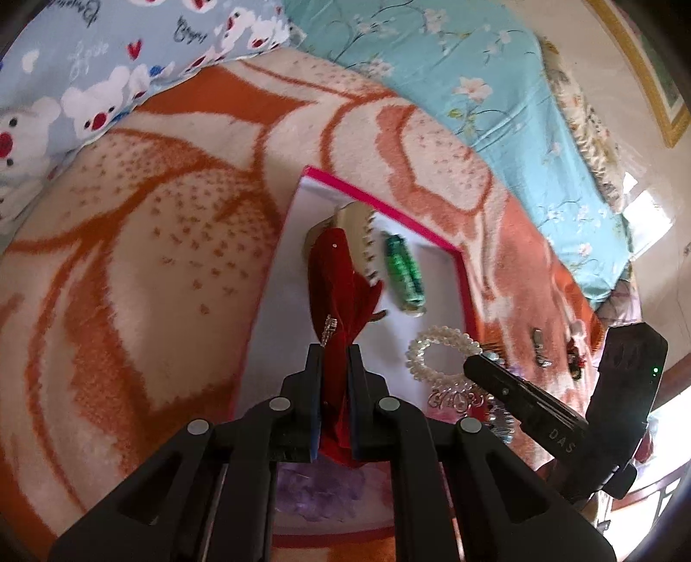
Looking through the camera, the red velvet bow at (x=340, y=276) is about 13.8 centimeters away.
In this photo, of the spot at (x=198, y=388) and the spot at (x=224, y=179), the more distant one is the spot at (x=224, y=179).
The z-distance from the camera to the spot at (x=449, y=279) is 28.8 centimeters.
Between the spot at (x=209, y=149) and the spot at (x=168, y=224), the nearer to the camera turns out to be the spot at (x=168, y=224).
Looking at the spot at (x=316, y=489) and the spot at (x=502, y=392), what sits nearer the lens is the spot at (x=316, y=489).
